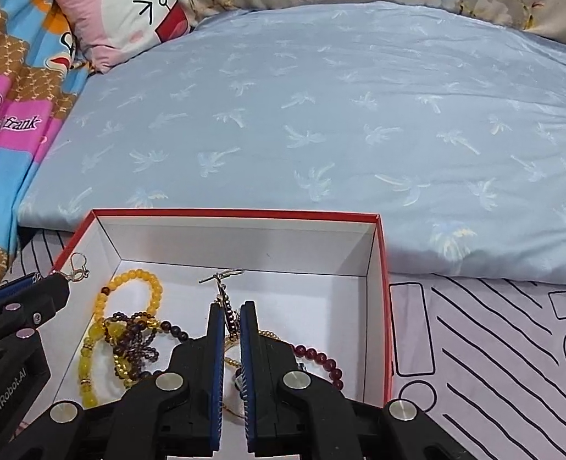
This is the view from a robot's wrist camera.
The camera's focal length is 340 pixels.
Distance between the surface at 466,166 and the surface at 338,27 please 54.8 centimeters
Depth of the surface at 276,258 from the viewer? 26.3 centimeters
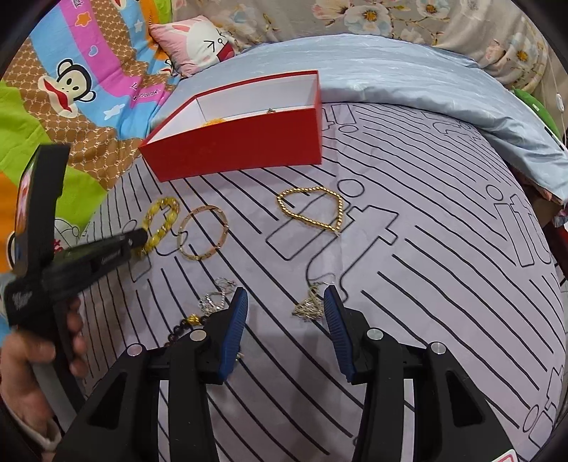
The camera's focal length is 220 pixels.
Distance between the surface at 167,350 and the surface at 274,282 please 9.7 centimeters
Depth of the surface at 349,366 from the viewer? 6.7 centimeters
